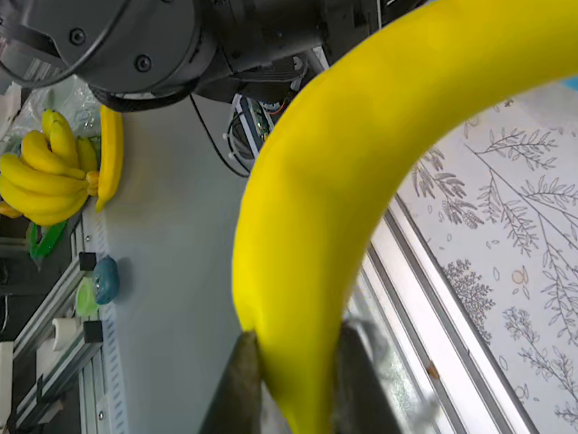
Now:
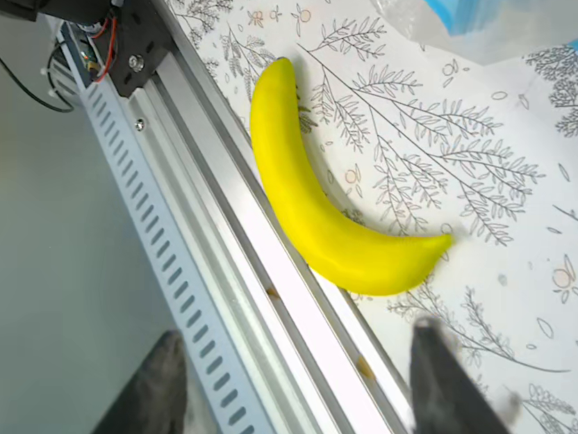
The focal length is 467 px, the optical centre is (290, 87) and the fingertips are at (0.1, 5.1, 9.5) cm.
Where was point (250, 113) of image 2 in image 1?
[418, 204]
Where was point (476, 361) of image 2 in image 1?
out of view
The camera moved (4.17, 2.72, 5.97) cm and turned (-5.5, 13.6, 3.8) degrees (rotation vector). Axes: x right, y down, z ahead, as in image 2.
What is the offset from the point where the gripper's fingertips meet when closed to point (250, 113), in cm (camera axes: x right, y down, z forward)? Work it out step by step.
In image 1: (418, 204)
Lens distortion: small
With the camera's turn undone = (418, 204) rotated by (5.5, -13.6, -3.8) degrees = (308, 149)
Shift in x = 308 - 250 = 58 px
Pixels from centre = 308 - 290 = 18 px
Depth = (focal length * move right - pixels from centre * move ahead) / shift = (467 * 4.17 - 18 * 5.97) / 58 = (1947.39 - 107.46) / 58 = 1839.93 / 58 = 31.7 cm
Right of the camera = (x - centre x) * depth / focal length = (250 - 290) * 31.7 / 467 = -2.7 cm
Down from the camera = (y - centre y) * depth / focal length = (113 - 87) * 31.7 / 467 = 1.8 cm
From the fingertips = (right, down, depth) - fingertips = (-2.7, 1.8, 31.7) - (0.1, 5.1, 9.5) = (-2.8, -3.3, 22.2) cm
If I closed now, would that point be between the fingertips? no
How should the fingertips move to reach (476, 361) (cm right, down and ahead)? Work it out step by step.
In image 1: out of view, so can't triangulate
Depth ≈ 23.5 cm
Right of the camera ≈ 9.3 cm
Down from the camera ≈ 12.8 cm
From the fingertips = (right, down, depth) - fingertips = (9.3, 12.8, 23.5) - (0.1, 5.1, 9.5) = (9.2, 7.7, 14.0) cm
If I closed now, would that point be between the fingertips? no
